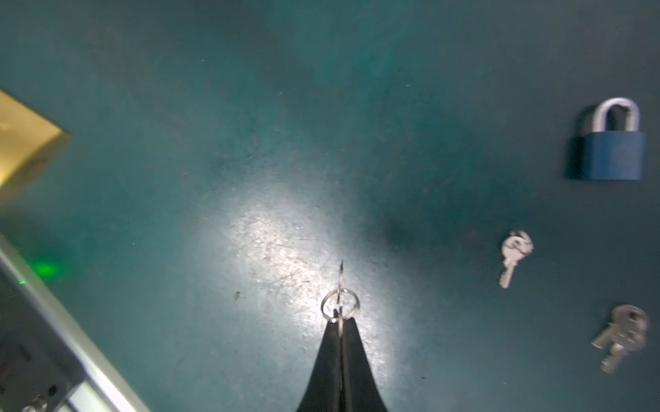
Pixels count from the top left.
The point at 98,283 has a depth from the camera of 17.7 centimeters.
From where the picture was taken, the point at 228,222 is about 16.2 centimeters away.
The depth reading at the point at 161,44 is 15.9 centimeters.
